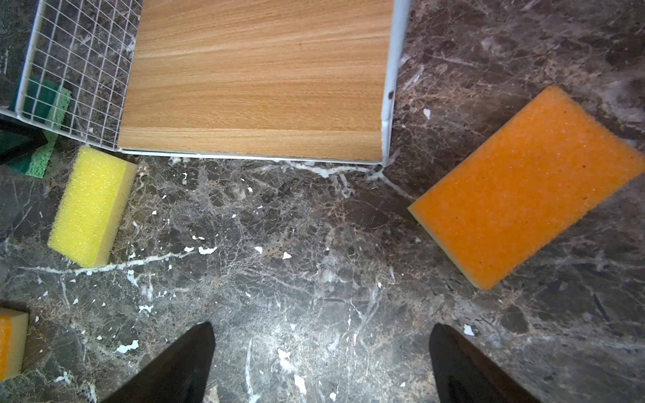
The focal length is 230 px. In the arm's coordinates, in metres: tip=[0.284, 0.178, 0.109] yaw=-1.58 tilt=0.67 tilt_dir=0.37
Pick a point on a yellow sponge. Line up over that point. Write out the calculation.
Yellow sponge: at (97, 190)
Spot straight below the gripper: (350, 291)
Gap right in the picture: about -0.270 m
Gap up in the picture: about 0.093 m
Picture right, in the arm's axes = (cos(yaw), sin(yaw)) = (cos(-1.58), sin(-1.58)) = (-0.009, -1.000)
Picture up, in the arm's axes = (-sin(yaw), cos(yaw)) = (1.000, -0.009)
Move = gap right * picture right + gap up * picture up = -0.270 * (-0.009, -1.000) + 0.093 * (1.000, -0.009) = (0.095, 0.269) m
New position = tip + move = (0.284, 0.178) + (0.095, 0.269) = (0.379, 0.447) m
Distance to move = sqrt(0.095^2 + 0.269^2) = 0.285 m
Already lined up (within 0.02 m)? 0.285 >= 0.02, so no
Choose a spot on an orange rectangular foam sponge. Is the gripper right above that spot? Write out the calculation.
Orange rectangular foam sponge: at (552, 164)
Spot straight below the gripper: (350, 291)
Gap right in the picture: about 0.134 m
Gap up in the picture: about 0.083 m
Picture right, in the arm's axes = (cos(yaw), sin(yaw)) = (cos(-1.58), sin(-1.58)) = (-0.009, -1.000)
Picture up, in the arm's axes = (-sin(yaw), cos(yaw)) = (1.000, -0.009)
Move = gap right * picture right + gap up * picture up = 0.134 * (-0.009, -1.000) + 0.083 * (1.000, -0.009) = (0.082, -0.135) m
New position = tip + move = (0.284, 0.178) + (0.082, -0.135) = (0.366, 0.043) m
Distance to move = sqrt(0.082^2 + (-0.135)^2) = 0.158 m
Lined up (within 0.02 m)? 0.158 >= 0.02, so no
